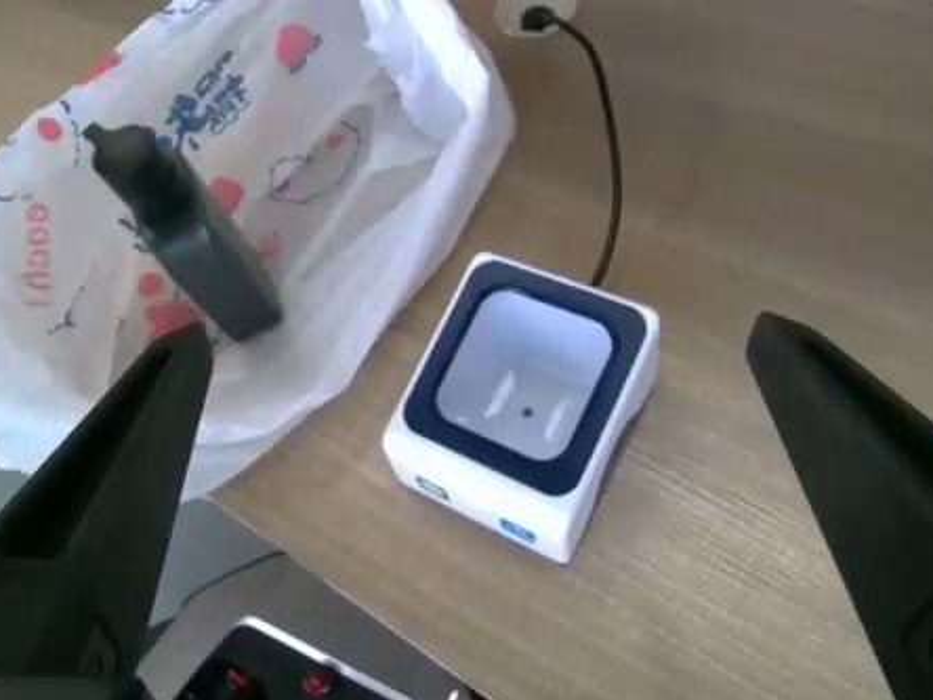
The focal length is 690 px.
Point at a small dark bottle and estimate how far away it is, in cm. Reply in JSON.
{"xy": [202, 251], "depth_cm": 35.3}
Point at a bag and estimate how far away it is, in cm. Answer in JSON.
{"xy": [328, 101], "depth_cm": 46.5}
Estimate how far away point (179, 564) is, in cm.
109.2
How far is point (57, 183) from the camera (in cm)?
35.6
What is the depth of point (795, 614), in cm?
30.5
